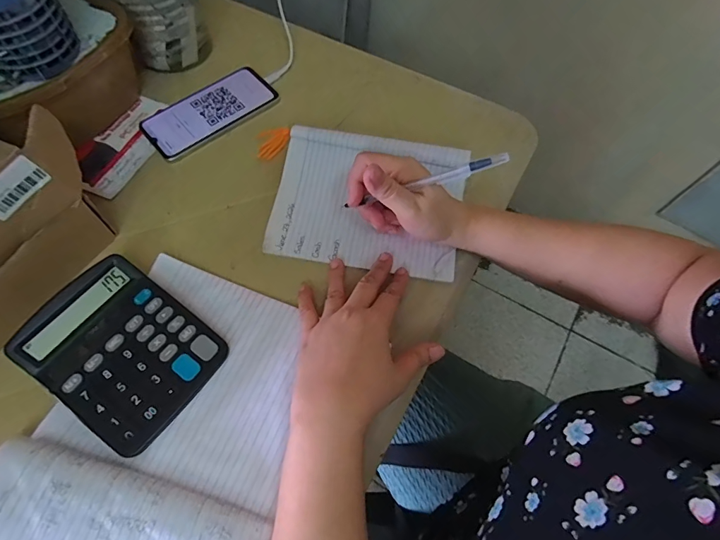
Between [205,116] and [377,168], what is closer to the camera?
[377,168]

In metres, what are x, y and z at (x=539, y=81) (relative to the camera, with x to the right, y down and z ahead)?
(0.455, -0.477, 1.032)

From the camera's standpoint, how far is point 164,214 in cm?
44.3

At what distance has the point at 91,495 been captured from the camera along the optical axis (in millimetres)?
302

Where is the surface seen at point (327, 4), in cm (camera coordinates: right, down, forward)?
(-7.7, -62.1, 95.4)

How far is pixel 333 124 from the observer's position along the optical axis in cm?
51.3

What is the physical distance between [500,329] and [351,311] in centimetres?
89.1

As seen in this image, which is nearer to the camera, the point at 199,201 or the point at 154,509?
the point at 154,509

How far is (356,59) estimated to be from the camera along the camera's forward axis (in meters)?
0.55

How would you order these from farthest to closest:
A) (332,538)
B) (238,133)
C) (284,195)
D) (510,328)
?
(510,328), (238,133), (284,195), (332,538)

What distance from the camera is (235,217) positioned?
0.45m

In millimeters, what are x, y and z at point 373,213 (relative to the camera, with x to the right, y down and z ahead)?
(13, -54, 394)

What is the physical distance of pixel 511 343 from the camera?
3.646 ft

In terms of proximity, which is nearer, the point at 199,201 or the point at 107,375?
the point at 107,375

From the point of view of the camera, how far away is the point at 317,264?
1.367 feet

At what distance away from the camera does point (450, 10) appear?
38.77 inches

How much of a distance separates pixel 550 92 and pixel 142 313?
1.07 meters

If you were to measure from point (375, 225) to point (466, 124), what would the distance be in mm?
217

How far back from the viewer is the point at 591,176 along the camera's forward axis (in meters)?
1.10

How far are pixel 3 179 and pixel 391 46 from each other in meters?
0.97

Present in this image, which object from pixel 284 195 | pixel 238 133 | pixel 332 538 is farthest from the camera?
pixel 238 133

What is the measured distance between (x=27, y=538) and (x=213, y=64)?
52.5cm

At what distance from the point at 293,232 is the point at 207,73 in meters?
0.27
